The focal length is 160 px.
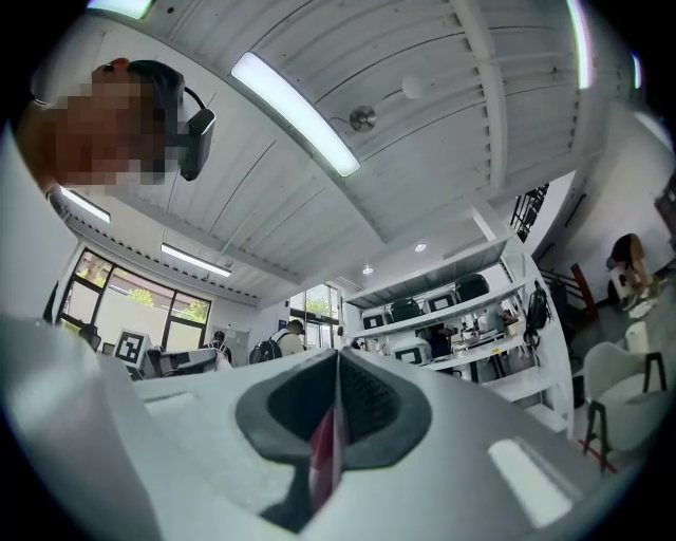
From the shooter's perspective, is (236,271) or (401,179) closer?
(401,179)

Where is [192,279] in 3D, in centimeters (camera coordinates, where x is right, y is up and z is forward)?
(-359.4, -21.0, 317.1)

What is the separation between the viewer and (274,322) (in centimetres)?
481.9

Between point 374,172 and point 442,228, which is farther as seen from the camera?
point 442,228

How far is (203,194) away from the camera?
160.5 cm

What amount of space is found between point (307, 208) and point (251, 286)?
2.926m

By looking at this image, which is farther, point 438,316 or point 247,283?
point 247,283

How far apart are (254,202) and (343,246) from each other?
1.613 m

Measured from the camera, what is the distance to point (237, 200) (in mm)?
1787

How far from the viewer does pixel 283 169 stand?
1.547 meters

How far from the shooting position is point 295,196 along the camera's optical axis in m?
1.866

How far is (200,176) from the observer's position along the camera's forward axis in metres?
1.392

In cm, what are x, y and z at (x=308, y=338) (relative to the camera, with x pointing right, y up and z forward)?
(-112.3, -267.5, 598.5)

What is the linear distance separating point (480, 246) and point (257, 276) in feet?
12.960

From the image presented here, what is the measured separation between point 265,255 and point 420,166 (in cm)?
282.2

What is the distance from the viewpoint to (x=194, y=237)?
6.549ft

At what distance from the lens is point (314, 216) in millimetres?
2179

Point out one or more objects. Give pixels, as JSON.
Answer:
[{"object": "cloth", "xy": [325, 459]}]
